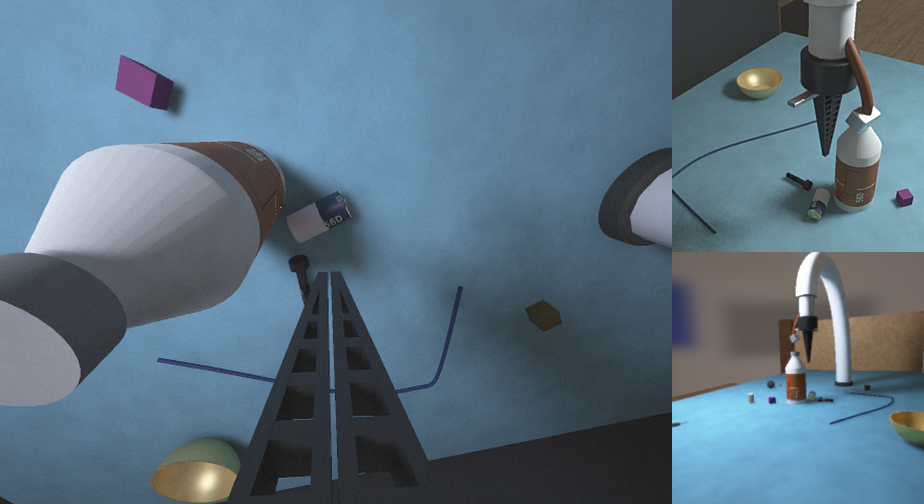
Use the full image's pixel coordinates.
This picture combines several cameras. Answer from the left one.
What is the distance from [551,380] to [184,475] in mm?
557

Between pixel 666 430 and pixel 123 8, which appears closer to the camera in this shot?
pixel 123 8

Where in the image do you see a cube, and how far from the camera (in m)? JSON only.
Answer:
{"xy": [544, 315], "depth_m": 0.268}

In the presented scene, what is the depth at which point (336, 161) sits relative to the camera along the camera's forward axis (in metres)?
0.20

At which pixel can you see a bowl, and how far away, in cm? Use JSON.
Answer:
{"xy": [197, 474], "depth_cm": 36.0}

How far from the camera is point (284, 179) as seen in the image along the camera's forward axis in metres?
0.20

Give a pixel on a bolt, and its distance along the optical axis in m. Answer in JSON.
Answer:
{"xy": [299, 268], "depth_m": 0.220}

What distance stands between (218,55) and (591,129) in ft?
1.00

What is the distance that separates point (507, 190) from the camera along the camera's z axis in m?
0.22

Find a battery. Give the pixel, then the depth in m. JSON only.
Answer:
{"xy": [319, 217], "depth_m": 0.194}

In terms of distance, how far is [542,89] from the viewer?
18.9 centimetres

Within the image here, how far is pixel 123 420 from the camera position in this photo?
32.0cm

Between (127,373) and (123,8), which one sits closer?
(123,8)

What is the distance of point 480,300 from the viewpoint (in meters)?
0.28

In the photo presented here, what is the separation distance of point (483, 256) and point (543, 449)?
17.54 inches

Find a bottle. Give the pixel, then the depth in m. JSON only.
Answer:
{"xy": [129, 255], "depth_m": 0.062}

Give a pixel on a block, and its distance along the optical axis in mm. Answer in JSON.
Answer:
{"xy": [143, 84], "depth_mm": 153}

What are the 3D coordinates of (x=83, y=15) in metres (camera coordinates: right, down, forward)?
(-0.161, -0.150, 0.153)

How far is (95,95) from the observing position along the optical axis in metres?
0.17

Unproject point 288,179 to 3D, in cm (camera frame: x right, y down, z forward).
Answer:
(-4.1, -6.2, 20.4)

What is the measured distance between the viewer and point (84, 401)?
0.30 m

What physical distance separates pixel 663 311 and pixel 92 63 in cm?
63.4

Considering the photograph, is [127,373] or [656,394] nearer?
[127,373]
